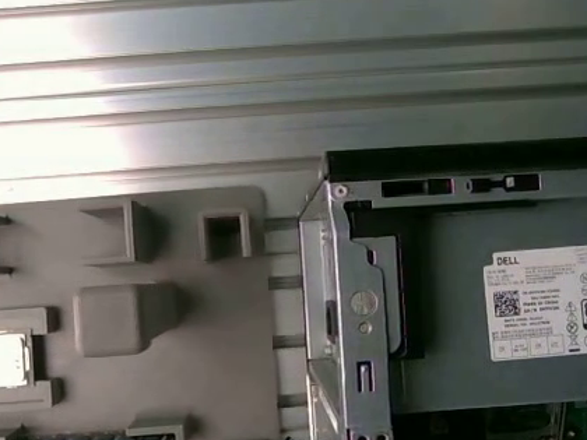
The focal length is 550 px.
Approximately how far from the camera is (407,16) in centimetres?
39.4

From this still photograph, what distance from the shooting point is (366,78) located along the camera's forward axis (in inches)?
15.30

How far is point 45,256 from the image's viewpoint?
1.176 ft

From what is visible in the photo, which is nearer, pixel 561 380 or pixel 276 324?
pixel 561 380

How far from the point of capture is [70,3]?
38.4 centimetres

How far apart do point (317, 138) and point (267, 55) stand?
6.8cm

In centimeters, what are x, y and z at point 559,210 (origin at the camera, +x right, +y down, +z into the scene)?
(10.5, -0.4, 22.1)

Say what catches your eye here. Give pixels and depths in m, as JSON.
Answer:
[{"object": "grey tray", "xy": [217, 373], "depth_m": 0.357}]

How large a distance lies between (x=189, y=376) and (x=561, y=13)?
358mm

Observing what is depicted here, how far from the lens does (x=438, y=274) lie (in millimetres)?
216

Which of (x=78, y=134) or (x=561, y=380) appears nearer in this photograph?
(x=561, y=380)

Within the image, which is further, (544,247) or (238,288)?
(238,288)

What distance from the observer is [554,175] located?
0.213 meters

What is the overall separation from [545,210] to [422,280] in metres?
0.056

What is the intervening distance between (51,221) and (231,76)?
156 mm

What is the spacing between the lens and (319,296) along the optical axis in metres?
0.360

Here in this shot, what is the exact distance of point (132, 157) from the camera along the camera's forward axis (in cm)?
37.5

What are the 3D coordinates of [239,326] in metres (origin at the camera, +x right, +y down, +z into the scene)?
(-0.036, 0.070, 0.361)
